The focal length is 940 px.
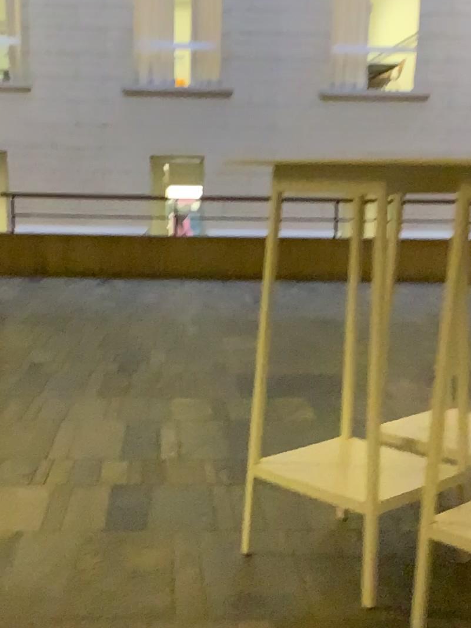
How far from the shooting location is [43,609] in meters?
2.45

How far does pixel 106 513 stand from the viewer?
10.4 ft

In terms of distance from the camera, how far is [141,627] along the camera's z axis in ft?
7.79

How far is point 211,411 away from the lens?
4480mm

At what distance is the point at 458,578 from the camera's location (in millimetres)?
2689

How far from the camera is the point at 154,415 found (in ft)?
14.4

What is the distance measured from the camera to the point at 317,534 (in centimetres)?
303

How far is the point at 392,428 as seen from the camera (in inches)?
118

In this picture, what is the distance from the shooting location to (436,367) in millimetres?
2347
